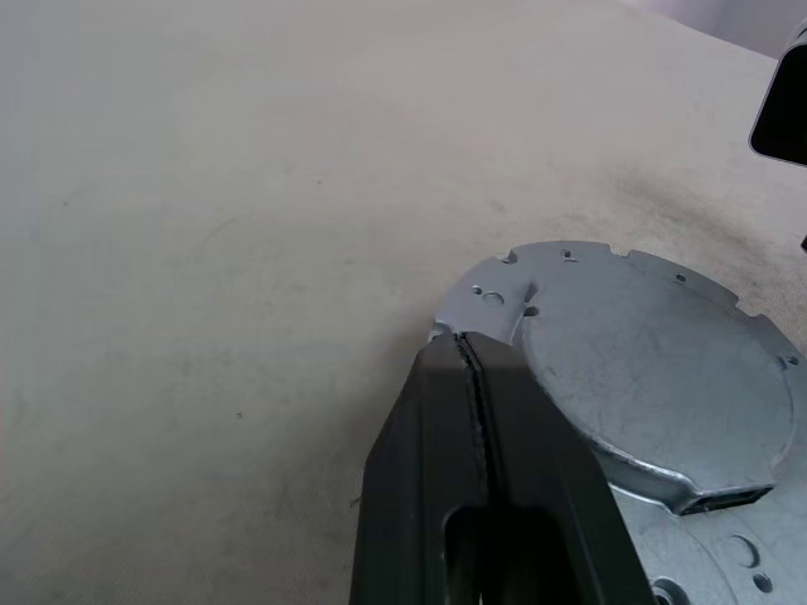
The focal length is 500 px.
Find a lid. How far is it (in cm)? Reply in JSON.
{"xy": [656, 367], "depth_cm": 10.0}
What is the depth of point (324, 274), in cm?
16.0
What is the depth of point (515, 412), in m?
0.069
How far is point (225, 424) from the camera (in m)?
0.122
